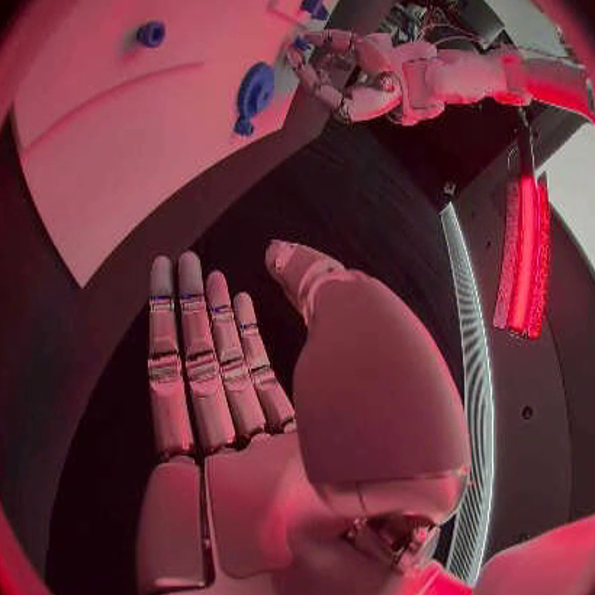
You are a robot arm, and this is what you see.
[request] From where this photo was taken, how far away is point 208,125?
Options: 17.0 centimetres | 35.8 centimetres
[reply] 17.0 centimetres
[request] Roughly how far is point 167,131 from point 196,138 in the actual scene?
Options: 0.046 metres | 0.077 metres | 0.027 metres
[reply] 0.046 metres
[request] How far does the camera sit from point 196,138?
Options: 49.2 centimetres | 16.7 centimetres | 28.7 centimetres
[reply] 16.7 centimetres
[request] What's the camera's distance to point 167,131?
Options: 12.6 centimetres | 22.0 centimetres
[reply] 12.6 centimetres
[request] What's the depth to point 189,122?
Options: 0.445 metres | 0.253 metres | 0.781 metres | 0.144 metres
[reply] 0.144 metres
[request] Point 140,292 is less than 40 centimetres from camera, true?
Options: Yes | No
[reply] Yes
